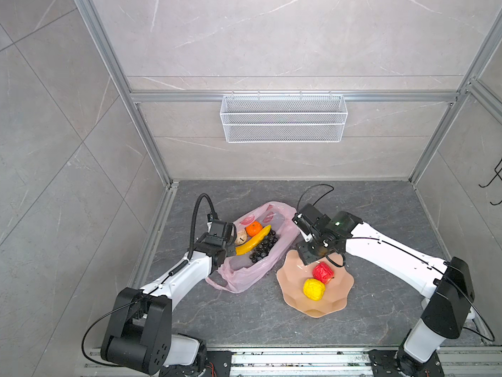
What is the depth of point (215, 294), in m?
0.889
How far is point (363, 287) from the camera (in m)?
0.906
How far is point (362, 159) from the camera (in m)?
1.189
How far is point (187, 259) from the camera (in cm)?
56.7
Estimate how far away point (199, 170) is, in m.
1.234
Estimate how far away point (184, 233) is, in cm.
104.8
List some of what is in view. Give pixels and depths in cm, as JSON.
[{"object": "yellow fake lemon", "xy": [312, 287], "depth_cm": 83.8}]
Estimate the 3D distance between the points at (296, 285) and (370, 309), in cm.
25.5
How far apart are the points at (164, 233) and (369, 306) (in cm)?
81.8
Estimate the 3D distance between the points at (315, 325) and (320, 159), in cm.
69.5
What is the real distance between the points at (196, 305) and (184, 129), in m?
0.682
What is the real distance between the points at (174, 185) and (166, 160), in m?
0.127
